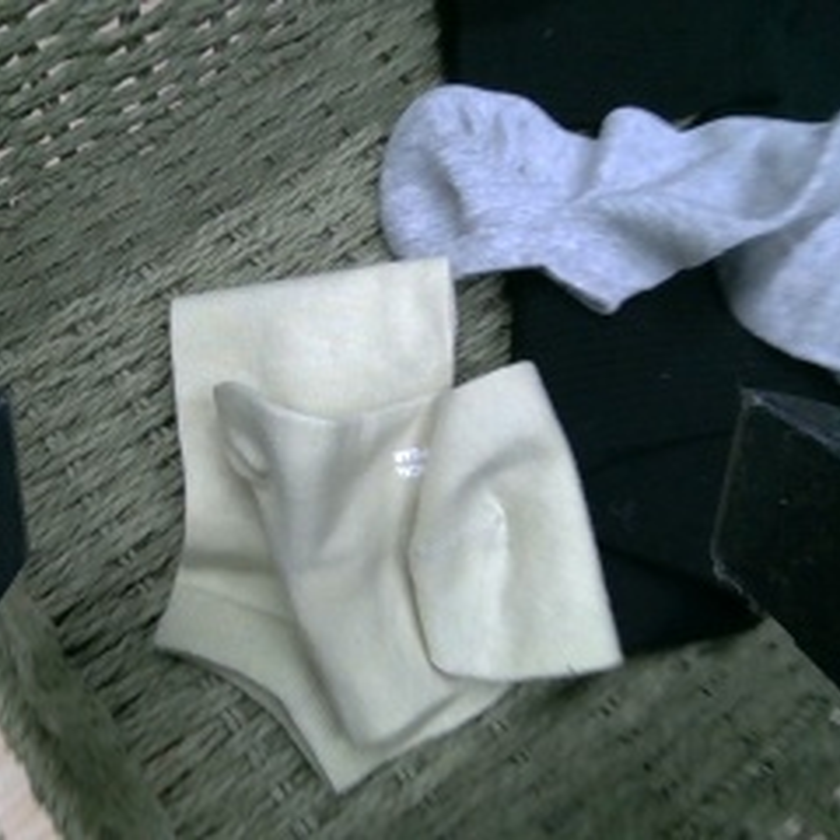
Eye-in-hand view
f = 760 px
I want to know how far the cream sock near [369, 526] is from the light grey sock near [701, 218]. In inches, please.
4.7

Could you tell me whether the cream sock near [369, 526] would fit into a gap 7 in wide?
yes

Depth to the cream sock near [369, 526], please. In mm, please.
190

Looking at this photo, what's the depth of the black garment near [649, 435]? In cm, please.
21.0

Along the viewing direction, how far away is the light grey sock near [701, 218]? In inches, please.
7.8

